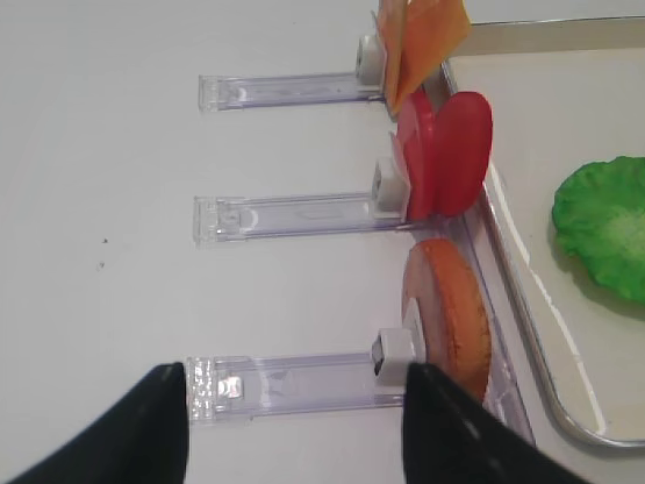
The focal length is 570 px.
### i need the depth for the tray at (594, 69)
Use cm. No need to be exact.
Roughly 48 cm.

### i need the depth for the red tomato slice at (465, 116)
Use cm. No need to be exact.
Roughly 32 cm.

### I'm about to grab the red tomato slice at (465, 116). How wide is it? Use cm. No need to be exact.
I'd estimate 3 cm.

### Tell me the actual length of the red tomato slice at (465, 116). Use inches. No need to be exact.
Probably 3 in.

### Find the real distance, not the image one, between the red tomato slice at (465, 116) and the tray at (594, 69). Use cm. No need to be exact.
23 cm

